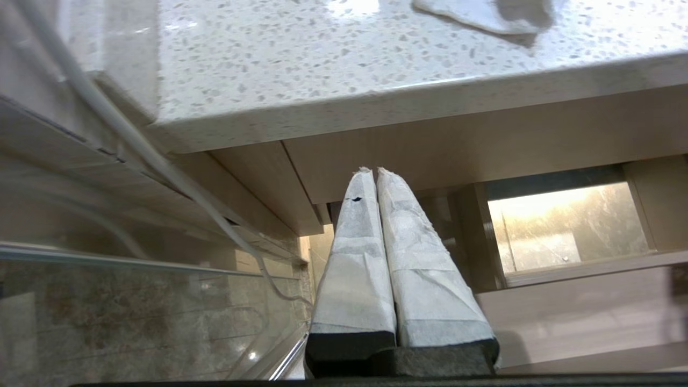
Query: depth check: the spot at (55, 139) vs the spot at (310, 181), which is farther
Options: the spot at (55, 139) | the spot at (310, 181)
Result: the spot at (310, 181)
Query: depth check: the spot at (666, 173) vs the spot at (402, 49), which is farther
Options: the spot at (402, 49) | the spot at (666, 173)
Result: the spot at (666, 173)
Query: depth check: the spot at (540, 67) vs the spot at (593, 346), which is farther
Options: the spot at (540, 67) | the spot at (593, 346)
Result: the spot at (593, 346)
